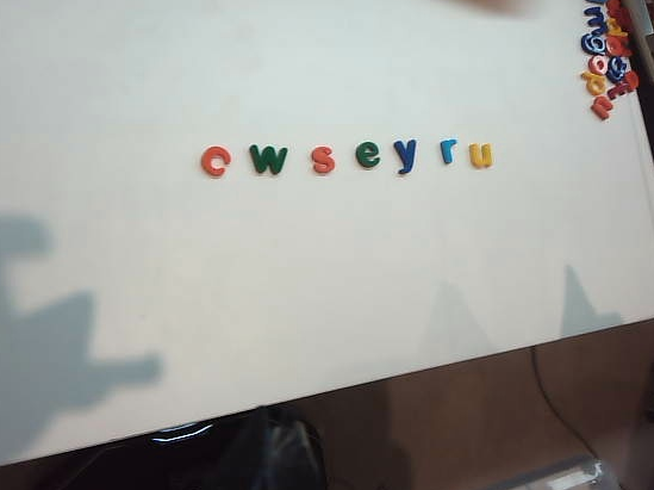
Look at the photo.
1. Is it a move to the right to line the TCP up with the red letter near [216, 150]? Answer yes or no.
no
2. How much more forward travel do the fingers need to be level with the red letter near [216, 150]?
Around 0.349 m forward.
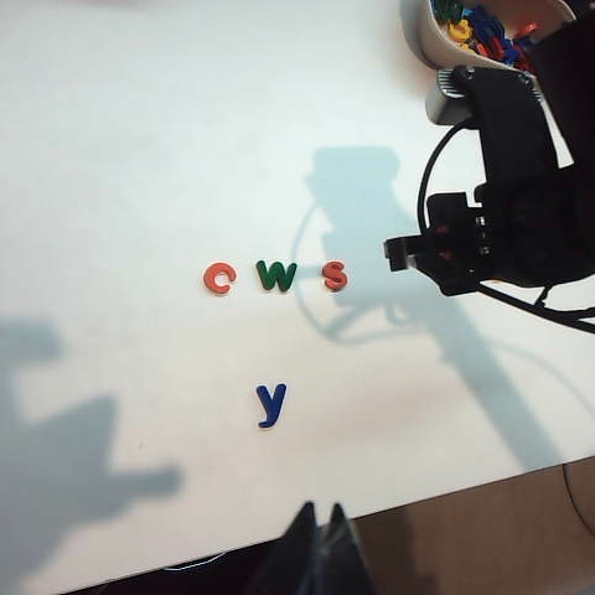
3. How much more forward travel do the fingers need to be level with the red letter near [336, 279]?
Around 0.364 m forward.
